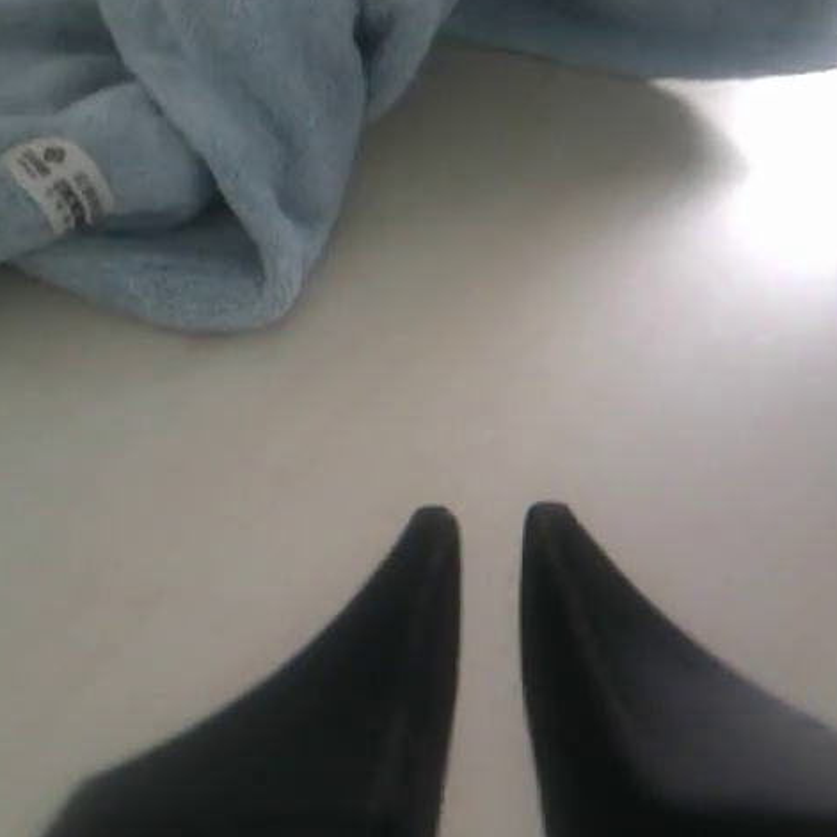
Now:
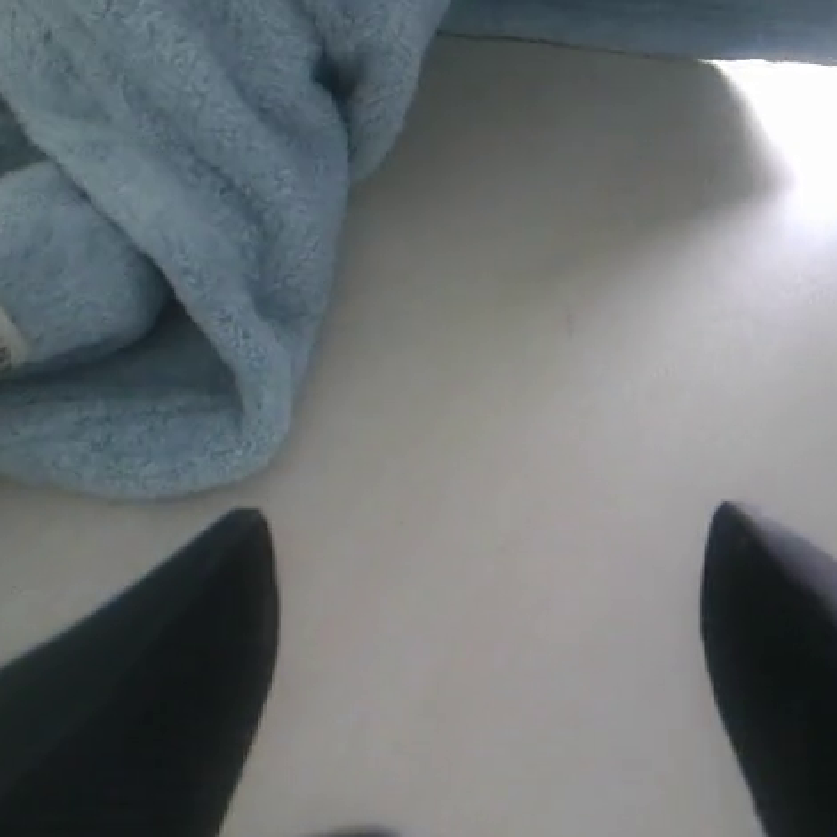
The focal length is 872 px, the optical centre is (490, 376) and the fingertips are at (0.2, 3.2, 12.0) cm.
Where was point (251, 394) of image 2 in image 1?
[270, 262]
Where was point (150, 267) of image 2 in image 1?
[203, 166]
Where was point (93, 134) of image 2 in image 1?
[169, 63]
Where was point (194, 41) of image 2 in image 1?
[256, 0]
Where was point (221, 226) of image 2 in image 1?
[258, 142]
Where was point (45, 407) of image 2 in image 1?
[122, 252]
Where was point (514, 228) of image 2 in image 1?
[499, 192]
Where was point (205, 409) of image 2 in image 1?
[236, 273]
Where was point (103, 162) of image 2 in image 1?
[175, 84]
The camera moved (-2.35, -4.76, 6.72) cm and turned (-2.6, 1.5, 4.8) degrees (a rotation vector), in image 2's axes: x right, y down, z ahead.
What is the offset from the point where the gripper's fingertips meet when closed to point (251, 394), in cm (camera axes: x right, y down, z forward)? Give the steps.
In image 1: (270, 262)
Lens distortion: small
Without the rotation = (270, 262) rotated by (2.6, -1.5, -4.8) degrees = (233, 241)
Disparity in y = 241 - 394 = -153 px
Pixels from centre = 241 - 376 = -135 px
Depth = (focal length * move down - pixels from centre * move ahead) / disparity = (872 * (-4.76) - (-135) * 6.72) / (-153) = (-4150.72 - (-907.2)) / (-153) = -3243.52 / (-153) = 21.2 cm
Right of the camera = (x - centre x) * depth / focal length = (251 - 490) * 21.2 / 872 = -5.8 cm
Down from the camera = (y - centre y) * depth / focal length = (394 - 376) * 21.2 / 872 = 0.4 cm
Offset = (right, down, depth) - fingertips = (-5.8, 0.4, 21.2) - (0.2, 3.2, 12.0) = (-6.0, -2.8, 9.2) cm
Between the fingers? no
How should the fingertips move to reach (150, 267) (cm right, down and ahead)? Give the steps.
In image 1: (203, 166)
Lens distortion: small
Without the rotation = (203, 166) rotated by (2.6, -1.5, -4.8) degrees = (155, 148)
Disparity in y = 148 - 267 = -119 px
Pixels from centre = 148 - 376 = -228 px
Depth = (focal length * move down - pixels from centre * move ahead) / disparity = (872 * (-4.76) - (-228) * 6.72) / (-119) = (-4150.72 - (-1532.16)) / (-119) = -2618.56 / (-119) = 22.0 cm
Right of the camera = (x - centre x) * depth / focal length = (150 - 490) * 22.0 / 872 = -8.6 cm
Down from the camera = (y - centre y) * depth / focal length = (267 - 376) * 22.0 / 872 = -2.8 cm
Offset = (right, down, depth) - fingertips = (-8.6, -2.8, 22.0) - (0.2, 3.2, 12.0) = (-8.8, -6.0, 10.0) cm
Between the fingers? no
